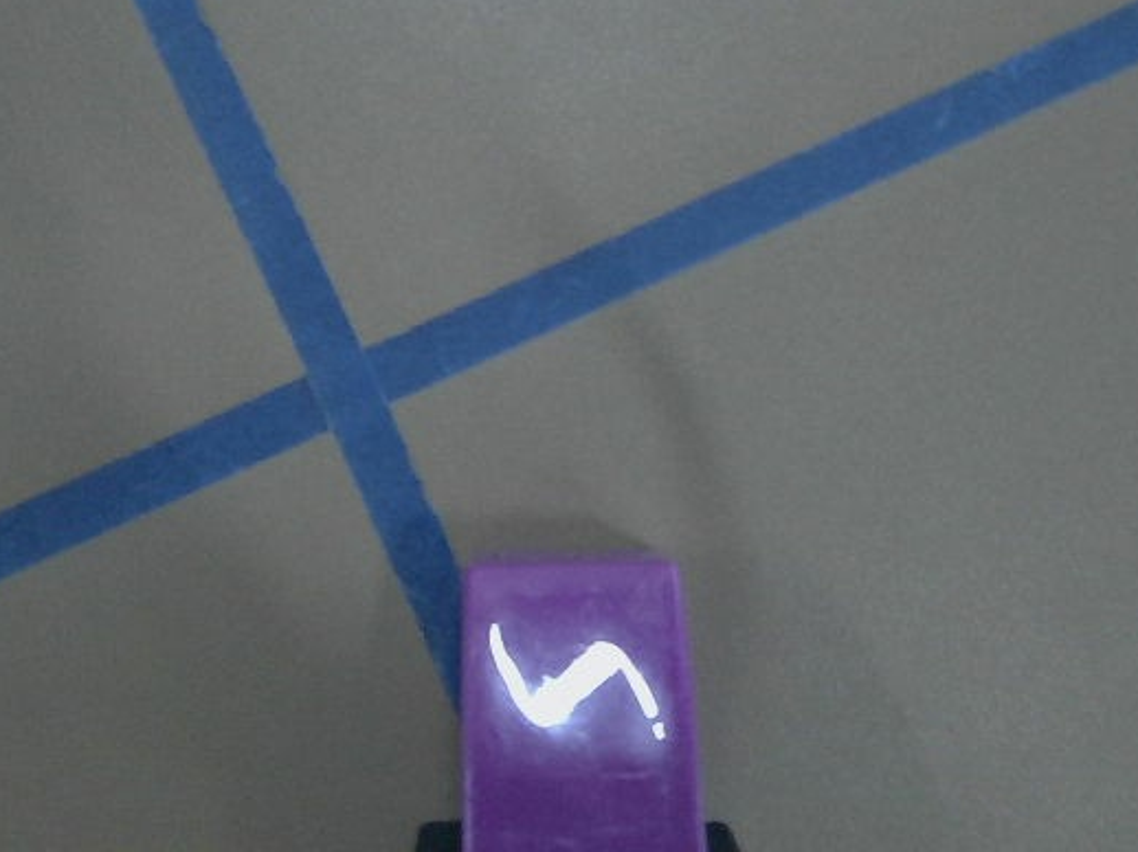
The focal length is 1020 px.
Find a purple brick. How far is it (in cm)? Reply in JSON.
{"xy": [578, 677], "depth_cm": 14.5}
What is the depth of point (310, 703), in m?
0.164
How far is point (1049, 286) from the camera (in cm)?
17.0
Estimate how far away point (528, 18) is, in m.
0.174
